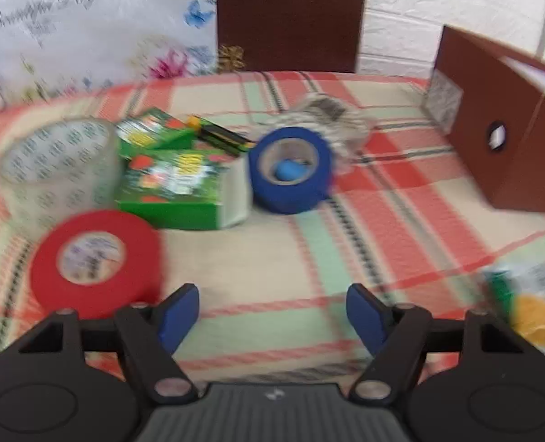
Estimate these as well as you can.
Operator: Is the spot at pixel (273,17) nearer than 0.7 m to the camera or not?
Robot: yes
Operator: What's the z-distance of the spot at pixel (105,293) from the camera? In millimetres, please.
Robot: 135 mm
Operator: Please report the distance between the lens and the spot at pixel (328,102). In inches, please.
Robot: 11.0 in
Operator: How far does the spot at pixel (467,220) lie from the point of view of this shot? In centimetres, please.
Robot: 21.7 cm
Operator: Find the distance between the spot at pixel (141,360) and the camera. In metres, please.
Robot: 0.068 m
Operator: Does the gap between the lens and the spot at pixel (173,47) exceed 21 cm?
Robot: yes
